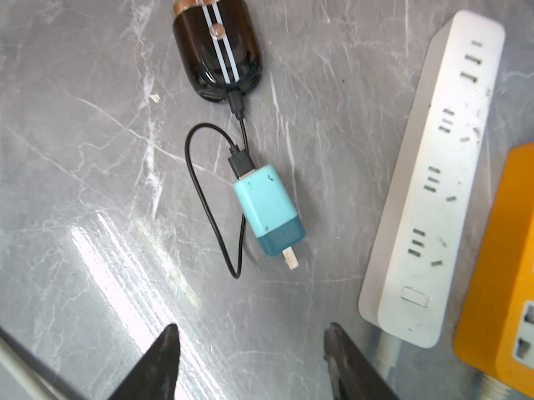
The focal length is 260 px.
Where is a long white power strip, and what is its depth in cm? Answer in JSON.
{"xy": [439, 172], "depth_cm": 17.1}
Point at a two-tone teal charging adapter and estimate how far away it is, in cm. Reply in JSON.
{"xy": [268, 209], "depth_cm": 14.5}
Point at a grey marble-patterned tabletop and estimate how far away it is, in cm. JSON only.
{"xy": [52, 157], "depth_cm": 18.7}
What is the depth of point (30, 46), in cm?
19.9
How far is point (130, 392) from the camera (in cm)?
6.5
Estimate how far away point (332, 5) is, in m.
0.217
